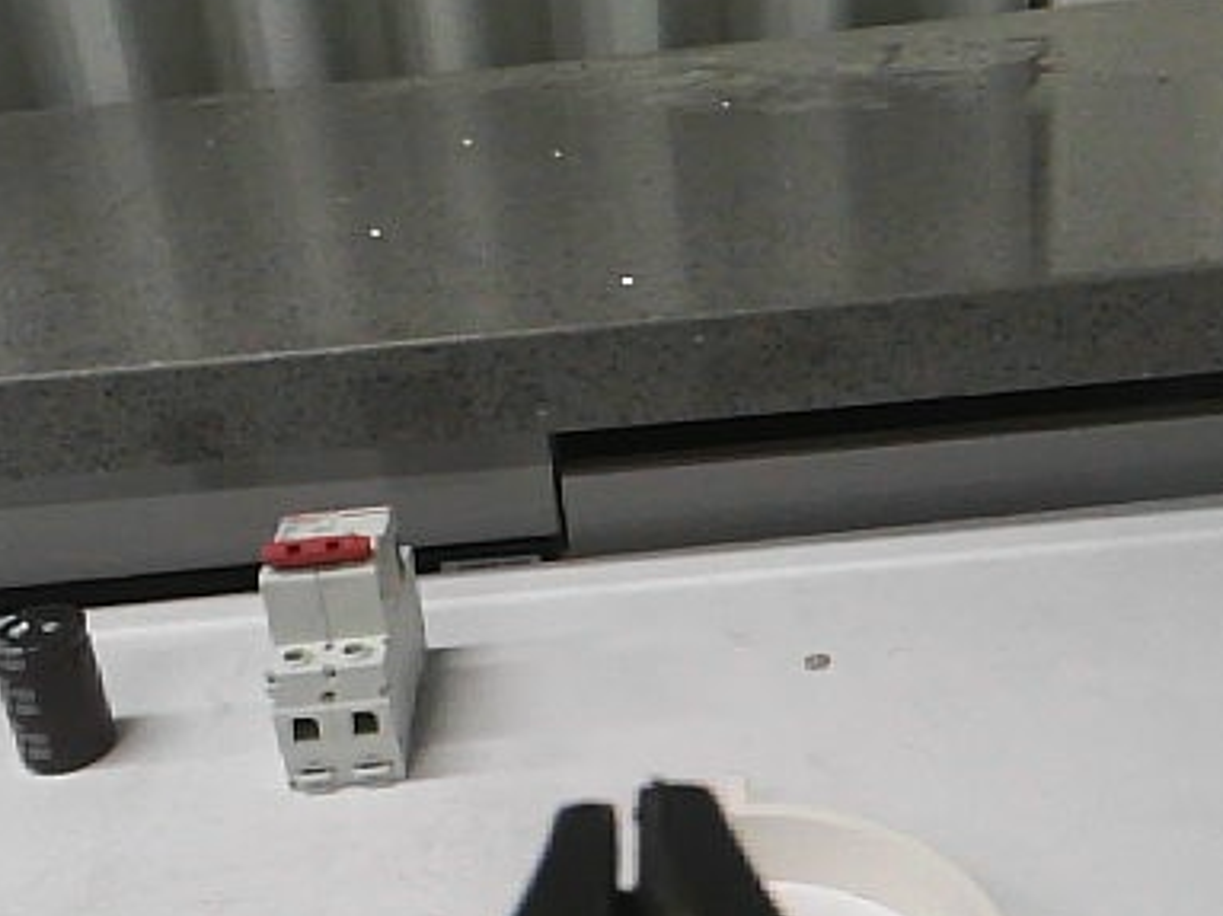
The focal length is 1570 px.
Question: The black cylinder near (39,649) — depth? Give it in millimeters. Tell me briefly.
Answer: Seen from the camera, the black cylinder near (39,649) lies at a depth of 485 millimeters.

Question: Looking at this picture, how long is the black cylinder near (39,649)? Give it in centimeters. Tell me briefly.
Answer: The maximum extent of the black cylinder near (39,649) is roughly 5.2 centimeters.

